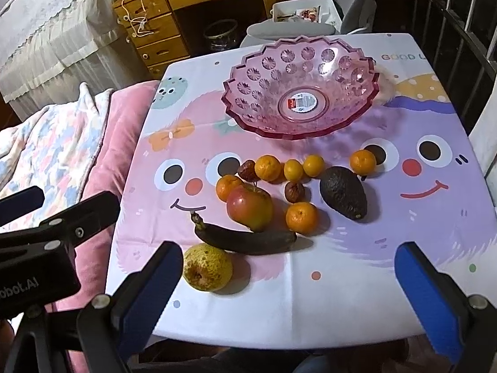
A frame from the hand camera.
The breadth of the dark avocado near 341,186 is about 6 cm.
Between the dark avocado near 341,186 and the pink scalloped plastic plate near 304,87, the distance is 26 cm.
Width-wise, the red apple comes in at 7 cm.
From where the picture was taken, the dark avocado near 341,186 is about 36 cm away.
